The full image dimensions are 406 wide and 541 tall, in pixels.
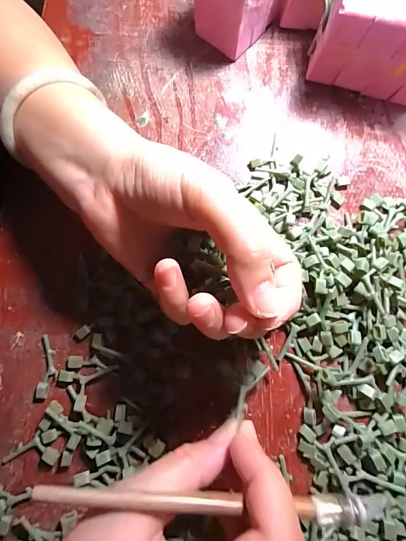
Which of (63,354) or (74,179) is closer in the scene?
(74,179)

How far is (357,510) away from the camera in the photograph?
0.521ft

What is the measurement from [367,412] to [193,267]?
0.152 metres

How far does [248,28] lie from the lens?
206mm

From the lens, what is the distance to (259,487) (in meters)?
0.145

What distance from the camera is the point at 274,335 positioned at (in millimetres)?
222

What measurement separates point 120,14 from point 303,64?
163 millimetres

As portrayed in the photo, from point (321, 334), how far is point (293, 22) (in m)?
0.243

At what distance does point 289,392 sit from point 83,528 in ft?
0.433

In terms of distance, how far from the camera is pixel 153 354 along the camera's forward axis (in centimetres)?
21.9

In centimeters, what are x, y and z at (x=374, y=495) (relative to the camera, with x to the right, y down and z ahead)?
(10.1, 12.7, 21.4)

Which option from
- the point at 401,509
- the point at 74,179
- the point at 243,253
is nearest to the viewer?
the point at 243,253

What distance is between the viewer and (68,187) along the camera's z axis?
6.48 inches

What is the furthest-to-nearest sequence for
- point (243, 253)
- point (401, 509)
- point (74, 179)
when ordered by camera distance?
point (401, 509), point (74, 179), point (243, 253)

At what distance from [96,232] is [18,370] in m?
0.124

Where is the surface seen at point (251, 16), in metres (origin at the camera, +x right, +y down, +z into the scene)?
(0.035, -0.185, 0.197)

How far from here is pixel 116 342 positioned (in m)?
0.217

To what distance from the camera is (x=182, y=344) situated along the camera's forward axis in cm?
21.9

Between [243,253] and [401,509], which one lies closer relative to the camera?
[243,253]

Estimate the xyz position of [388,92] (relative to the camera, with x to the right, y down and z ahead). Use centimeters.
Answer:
(13.9, -13.7, 21.8)

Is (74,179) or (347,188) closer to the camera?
(74,179)

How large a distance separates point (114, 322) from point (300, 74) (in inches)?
9.39

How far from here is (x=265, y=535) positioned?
13.2cm
